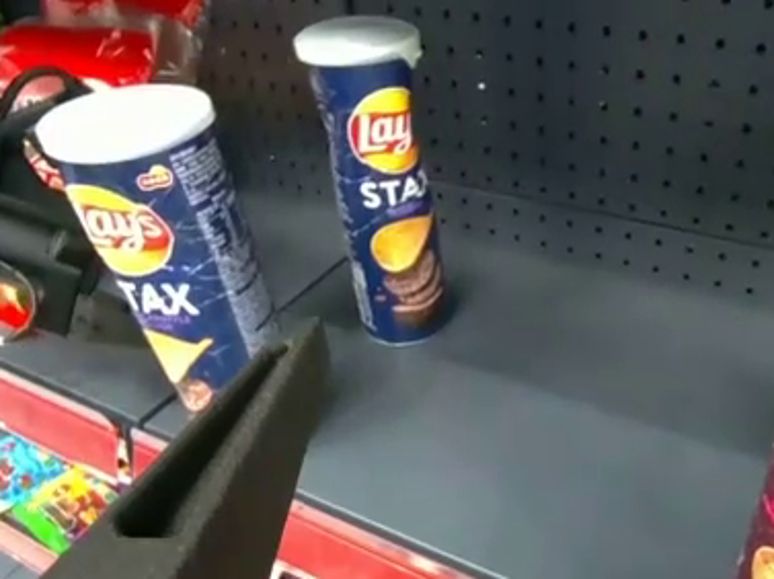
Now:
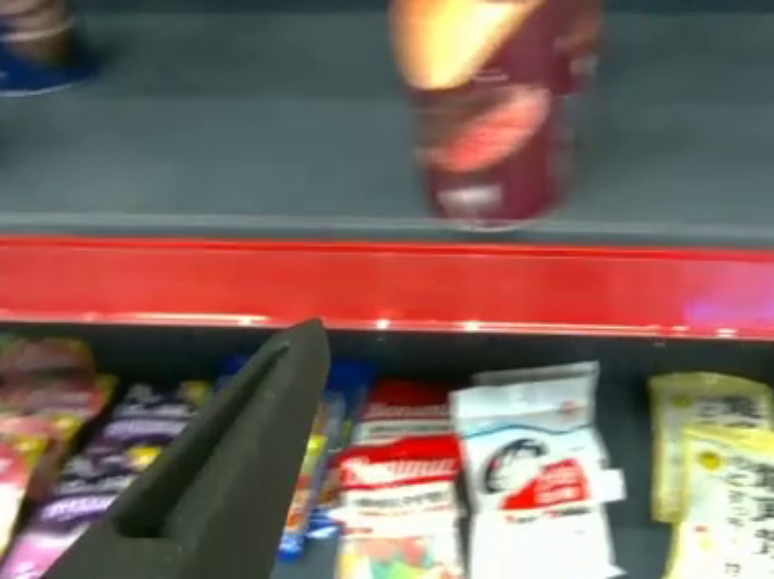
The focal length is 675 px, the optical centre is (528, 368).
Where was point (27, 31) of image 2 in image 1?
[405, 305]
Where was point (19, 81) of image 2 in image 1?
[384, 334]
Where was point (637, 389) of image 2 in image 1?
out of view
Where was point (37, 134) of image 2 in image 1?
[387, 395]
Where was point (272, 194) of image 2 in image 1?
[569, 553]
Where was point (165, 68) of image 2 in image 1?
[495, 328]
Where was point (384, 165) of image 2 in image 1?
[678, 545]
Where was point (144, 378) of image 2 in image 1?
hidden
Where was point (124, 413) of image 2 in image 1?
hidden
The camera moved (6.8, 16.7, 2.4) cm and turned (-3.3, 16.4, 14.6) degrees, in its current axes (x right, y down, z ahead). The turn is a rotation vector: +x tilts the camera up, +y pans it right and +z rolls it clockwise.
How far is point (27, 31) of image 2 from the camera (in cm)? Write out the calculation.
In image 1: (405, 305)
Lens distortion: small
Without the rotation = (405, 305) rotated by (3.3, -16.4, -14.6) degrees = (170, 320)
Parallax in y = 320 - 31 = 289 px
Pixels from centre = 320 - 368 = -48 px
Depth = (focal length * move down - pixels from centre * move ahead) / parallax = (675 * 16.7 - (-48) * 2.4) / 289 = (11272.5 - (-115.2)) / 289 = 11387.7 / 289 = 39.4 cm
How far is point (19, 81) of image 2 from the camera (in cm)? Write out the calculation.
In image 1: (384, 334)
Lens distortion: small
Without the rotation = (384, 334) rotated by (3.3, -16.4, -14.6) degrees = (154, 357)
Parallax in y = 357 - 81 = 276 px
Pixels from centre = 357 - 368 = -11 px
Depth = (focal length * move down - pixels from centre * move ahead) / parallax = (675 * 16.7 - (-11) * 2.4) / 276 = (11272.5 - (-26.4)) / 276 = 11298.9 / 276 = 40.9 cm
